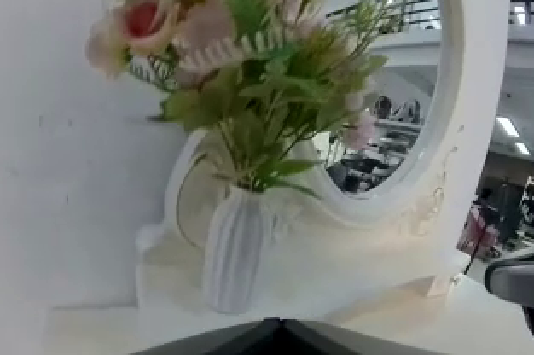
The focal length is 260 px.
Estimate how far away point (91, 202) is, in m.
0.272
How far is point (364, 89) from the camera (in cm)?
21.0
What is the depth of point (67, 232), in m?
0.266
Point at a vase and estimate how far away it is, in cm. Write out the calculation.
Pixel: (234, 251)
Edges: (204, 243), (260, 258)
Apparent size = sqrt((260 - 204)^2 + (258 - 243)^2) = 58 px
Real size: about 5.4 cm
Distance from the camera = focal length * real size / apparent size = 260 * 5.4 / 58 = 24.2 cm
